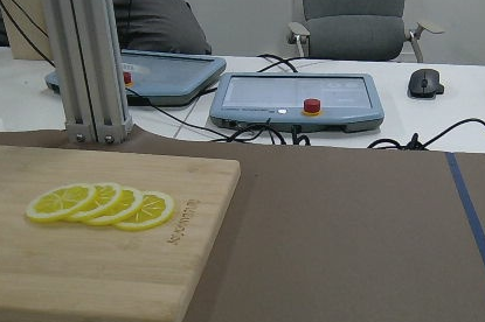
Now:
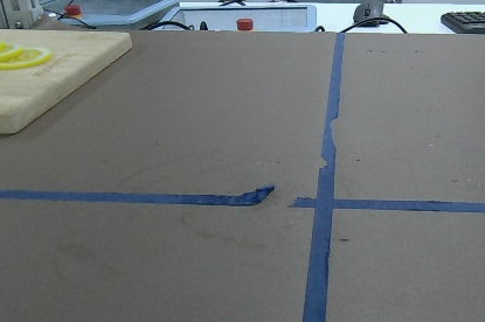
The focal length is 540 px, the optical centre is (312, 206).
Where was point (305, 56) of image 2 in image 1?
[429, 193]
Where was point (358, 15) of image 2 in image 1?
[414, 85]
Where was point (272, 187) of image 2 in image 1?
out of view
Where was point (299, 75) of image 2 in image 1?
[437, 227]
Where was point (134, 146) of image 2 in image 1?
out of view
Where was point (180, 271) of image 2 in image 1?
out of view
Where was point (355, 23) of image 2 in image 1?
[413, 95]
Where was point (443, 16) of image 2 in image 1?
out of view
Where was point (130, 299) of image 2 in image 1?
out of view
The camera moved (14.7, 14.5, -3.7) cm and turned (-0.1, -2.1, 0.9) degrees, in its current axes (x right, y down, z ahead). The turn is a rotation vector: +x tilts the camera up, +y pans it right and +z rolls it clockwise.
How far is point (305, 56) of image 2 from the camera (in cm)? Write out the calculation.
Match in image 1: (429, 193)
Lens distortion: small
Without the rotation = (429, 193) rotated by (0.1, 2.1, -0.9) degrees = (450, 190)
Shift in x = 450 - 305 = 145 px
Pixels from centre = 450 - 312 = 138 px
Depth = (focal length * move right - pixels from centre * move ahead) / shift = (540 * 14.7 - 138 * (-3.7)) / 145 = (7938 - (-510.6)) / 145 = 8448.6 / 145 = 58.3 cm
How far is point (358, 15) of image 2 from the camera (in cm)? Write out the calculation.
Match in image 1: (414, 85)
Lens distortion: small
Without the rotation = (414, 85) rotated by (0.1, 2.1, -0.9) degrees = (433, 81)
Shift in x = 433 - 358 = 75 px
Pixels from centre = 433 - 312 = 121 px
Depth = (focal length * move right - pixels from centre * move ahead) / shift = (540 * 14.7 - 121 * (-3.7)) / 75 = (7938 - (-447.7)) / 75 = 8385.7 / 75 = 111.8 cm
